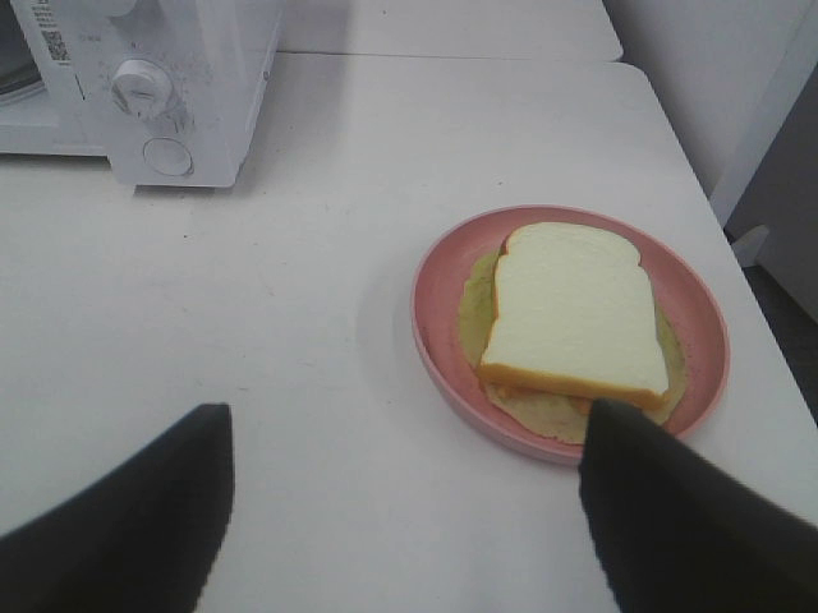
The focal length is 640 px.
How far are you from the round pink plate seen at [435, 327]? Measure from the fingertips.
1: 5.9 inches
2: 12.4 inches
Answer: 2
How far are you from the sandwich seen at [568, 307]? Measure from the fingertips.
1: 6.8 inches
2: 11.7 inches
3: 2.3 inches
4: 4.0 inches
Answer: 2
